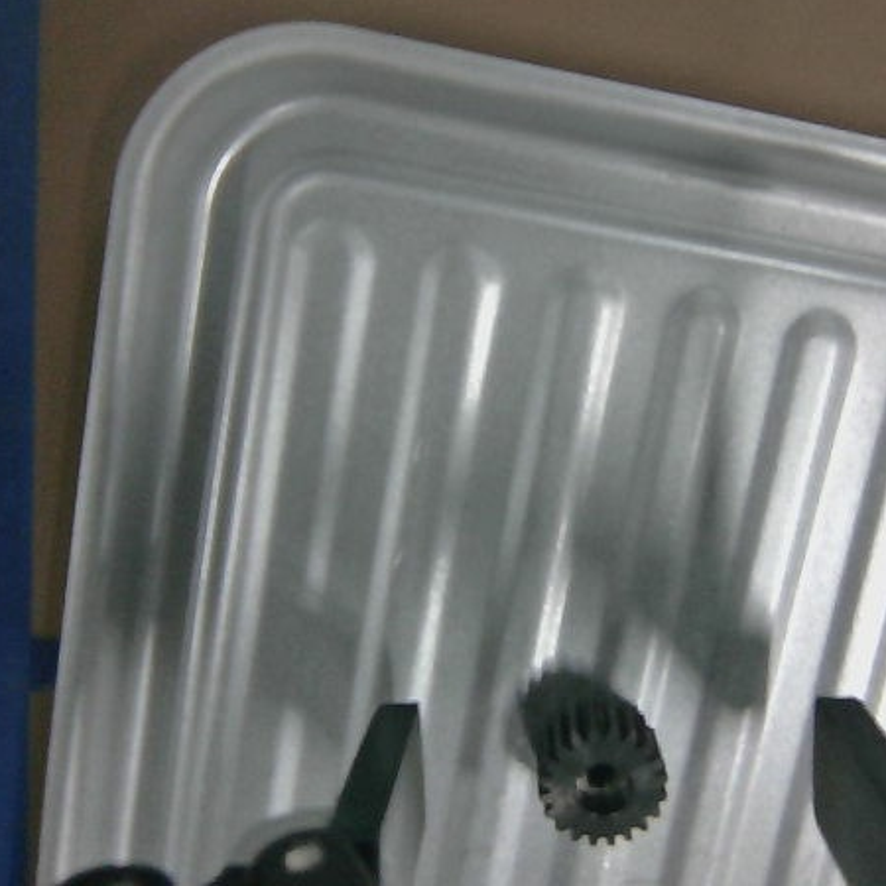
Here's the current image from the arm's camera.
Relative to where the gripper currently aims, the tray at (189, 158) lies 6.5 centimetres left and 9.8 centimetres up.
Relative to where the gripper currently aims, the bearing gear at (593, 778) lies 0.4 centimetres left and 0.2 centimetres down.
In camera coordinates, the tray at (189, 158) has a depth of 13.6 centimetres.
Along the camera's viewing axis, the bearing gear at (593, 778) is 15.1 centimetres out.
